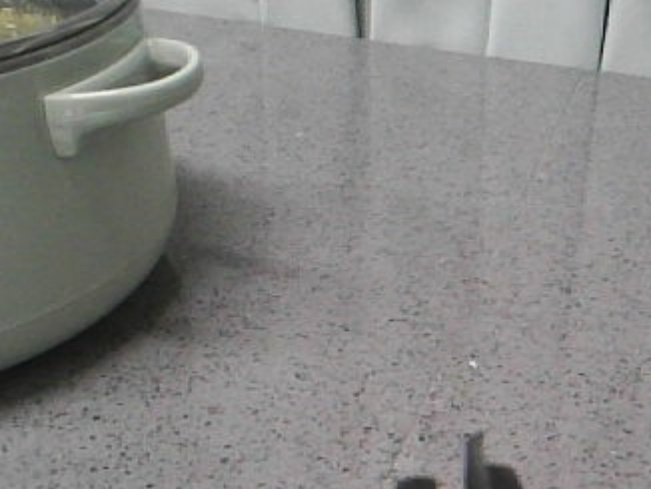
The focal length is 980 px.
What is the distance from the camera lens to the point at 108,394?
16.38 inches

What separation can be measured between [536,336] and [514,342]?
1.2 centimetres

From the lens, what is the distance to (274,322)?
18.06 inches

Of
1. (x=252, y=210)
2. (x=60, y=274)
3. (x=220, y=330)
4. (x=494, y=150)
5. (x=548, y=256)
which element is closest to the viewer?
(x=60, y=274)

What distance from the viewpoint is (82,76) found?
0.380 m

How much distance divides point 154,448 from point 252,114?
334 millimetres

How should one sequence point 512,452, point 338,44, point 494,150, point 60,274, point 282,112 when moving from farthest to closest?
1. point 338,44
2. point 282,112
3. point 494,150
4. point 60,274
5. point 512,452

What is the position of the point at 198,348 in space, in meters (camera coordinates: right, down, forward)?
(-0.055, 0.046, 0.443)

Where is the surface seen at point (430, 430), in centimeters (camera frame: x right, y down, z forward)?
(4.2, 7.4, 39.0)

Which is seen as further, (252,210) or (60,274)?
(252,210)

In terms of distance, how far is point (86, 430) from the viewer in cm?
39.7

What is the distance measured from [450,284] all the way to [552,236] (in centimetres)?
7.8

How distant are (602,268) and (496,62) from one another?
1.023 ft

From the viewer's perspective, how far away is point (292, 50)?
2.581 ft

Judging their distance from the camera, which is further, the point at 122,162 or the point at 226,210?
the point at 226,210

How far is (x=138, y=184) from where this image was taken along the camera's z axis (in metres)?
0.427

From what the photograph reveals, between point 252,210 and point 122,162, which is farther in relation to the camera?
point 252,210

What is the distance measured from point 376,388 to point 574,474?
0.092m

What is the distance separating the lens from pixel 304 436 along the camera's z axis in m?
0.389

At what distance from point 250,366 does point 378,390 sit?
0.189 feet

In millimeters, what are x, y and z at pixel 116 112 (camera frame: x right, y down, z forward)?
(-75, -48, 372)

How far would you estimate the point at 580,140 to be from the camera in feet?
2.090

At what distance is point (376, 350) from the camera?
0.438 meters
